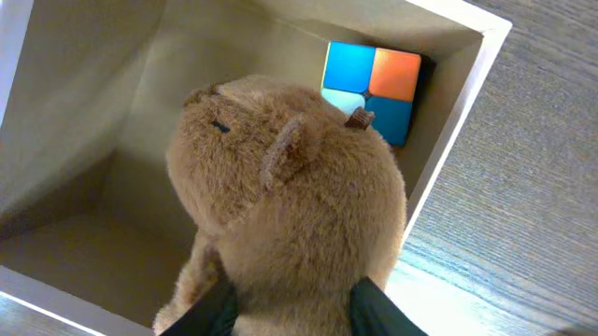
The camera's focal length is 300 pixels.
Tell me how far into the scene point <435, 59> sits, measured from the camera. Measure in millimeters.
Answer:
165 mm
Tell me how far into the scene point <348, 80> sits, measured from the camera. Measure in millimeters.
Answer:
164 mm
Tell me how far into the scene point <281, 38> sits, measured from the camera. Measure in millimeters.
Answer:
213 mm
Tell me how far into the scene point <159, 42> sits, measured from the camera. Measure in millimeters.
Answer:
218 mm
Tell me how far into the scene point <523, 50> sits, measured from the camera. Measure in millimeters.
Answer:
205 mm
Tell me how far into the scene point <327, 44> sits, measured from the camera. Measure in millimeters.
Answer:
211 mm
